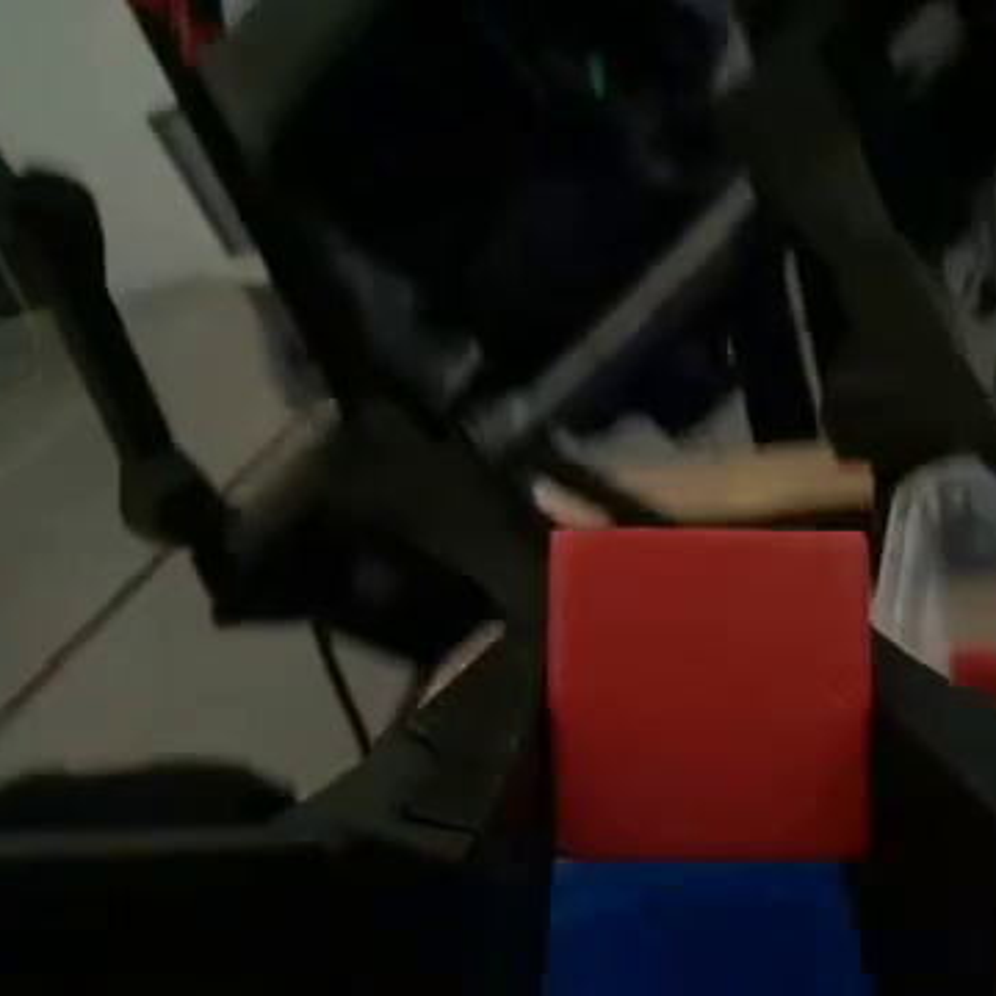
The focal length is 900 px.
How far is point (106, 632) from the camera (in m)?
2.215
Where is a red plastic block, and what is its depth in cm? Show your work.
Location: (709, 637)
Opposite edges: (709, 532), (709, 856)
Size in the image = 856 − 532 = 324 px
Actual size ≈ 3.0 cm
Distance from the camera = focal length × actual size ÷ size in the image = 900 × 3.0 ÷ 324 = 8.3 cm
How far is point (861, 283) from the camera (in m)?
0.144
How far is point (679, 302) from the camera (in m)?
0.182
